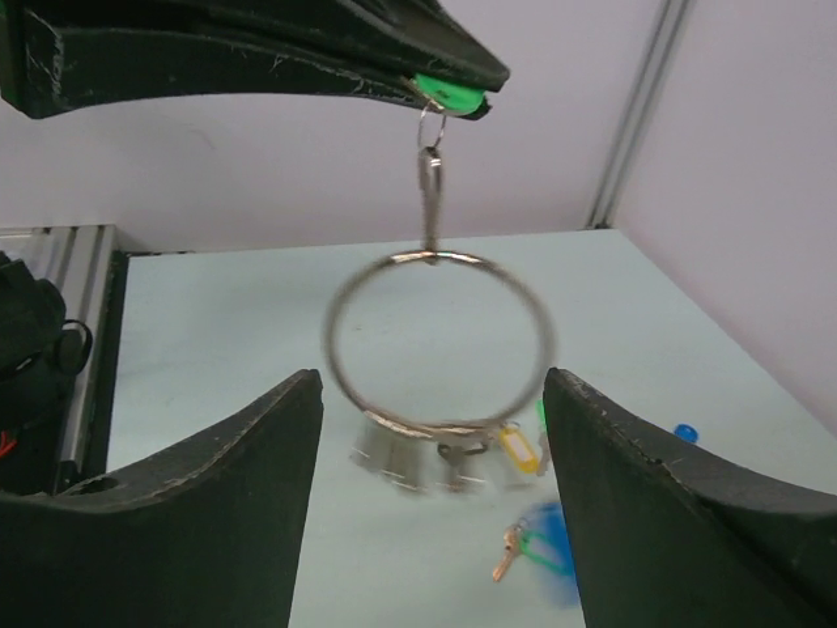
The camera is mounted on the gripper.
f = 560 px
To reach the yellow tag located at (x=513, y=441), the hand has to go right.
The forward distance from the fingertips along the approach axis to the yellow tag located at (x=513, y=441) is 162 mm.
